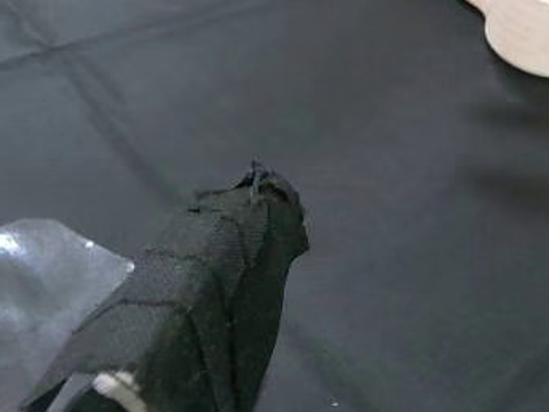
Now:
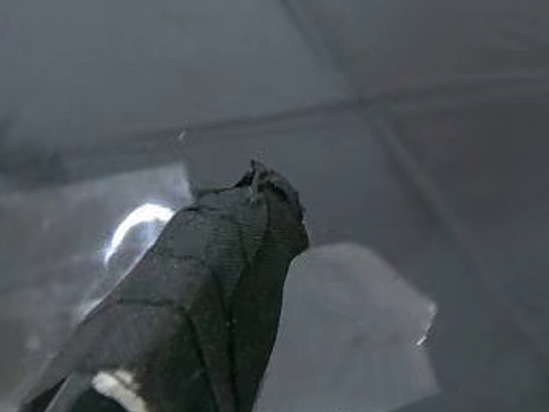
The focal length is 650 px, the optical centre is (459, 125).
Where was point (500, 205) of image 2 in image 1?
[223, 136]
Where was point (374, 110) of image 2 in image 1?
[68, 58]
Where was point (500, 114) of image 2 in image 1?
[228, 34]
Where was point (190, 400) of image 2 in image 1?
on the gripper
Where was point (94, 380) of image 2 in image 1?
on the gripper
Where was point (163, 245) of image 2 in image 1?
on the gripper
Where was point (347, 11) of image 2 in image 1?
out of view
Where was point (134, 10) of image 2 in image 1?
out of view
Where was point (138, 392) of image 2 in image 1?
on the gripper
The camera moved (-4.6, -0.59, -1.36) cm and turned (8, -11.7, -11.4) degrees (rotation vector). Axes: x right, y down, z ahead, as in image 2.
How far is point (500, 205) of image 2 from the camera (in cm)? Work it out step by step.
In image 1: (223, 136)
Lens distortion: small
Without the rotation = (223, 136) rotated by (-8, 11.7, 11.4) degrees = (356, 192)
Parallax in x = 356 - 500 = -144 px
Pixels from centre = 356 - 459 = -103 px
Depth = (focal length · move right - pixels from centre · move ahead) / parallax = (650 · (-4.6) - (-103) · (-1.36)) / (-144) = (-2990 - 140.08) / (-144) = -3130.08 / (-144) = 21.7 cm
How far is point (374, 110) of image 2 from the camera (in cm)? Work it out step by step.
In image 1: (68, 58)
Lens distortion: small
Without the rotation = (68, 58) rotated by (-8, 11.7, 11.4) degrees = (243, 95)
Parallax in x = 243 - 374 = -131 px
Pixels from centre = 243 - 459 = -216 px
Depth = (focal length · move right - pixels from centre · move ahead) / parallax = (650 · (-4.6) - (-216) · (-1.36)) / (-131) = (-2990 - 293.76) / (-131) = -3283.76 / (-131) = 25.1 cm
